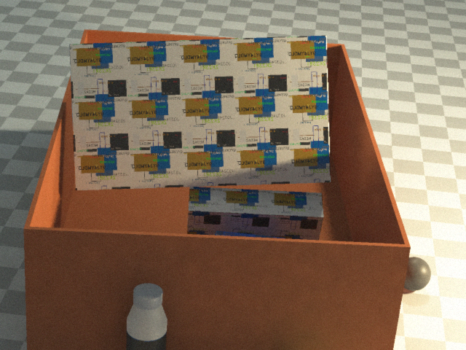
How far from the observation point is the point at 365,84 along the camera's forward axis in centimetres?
194.1

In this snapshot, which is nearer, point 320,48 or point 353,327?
point 353,327

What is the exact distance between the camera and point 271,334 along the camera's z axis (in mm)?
1143

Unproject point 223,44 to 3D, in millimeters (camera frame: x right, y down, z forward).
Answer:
(-12, -161, 1305)

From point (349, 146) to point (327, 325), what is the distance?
0.416 metres

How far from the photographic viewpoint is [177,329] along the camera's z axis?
113.7cm

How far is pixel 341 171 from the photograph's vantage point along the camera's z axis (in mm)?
1553

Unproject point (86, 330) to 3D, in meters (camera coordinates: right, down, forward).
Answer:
(-0.158, 0.168, 1.136)

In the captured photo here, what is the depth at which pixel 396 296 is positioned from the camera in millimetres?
1124

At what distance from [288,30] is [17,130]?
2.365 feet

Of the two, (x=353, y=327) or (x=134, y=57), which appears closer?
(x=353, y=327)

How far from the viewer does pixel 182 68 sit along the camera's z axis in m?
1.308

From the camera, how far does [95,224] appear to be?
1.420 metres

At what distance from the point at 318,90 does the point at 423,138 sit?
1.599 feet

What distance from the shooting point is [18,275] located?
1.305 meters

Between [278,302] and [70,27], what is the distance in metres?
1.132
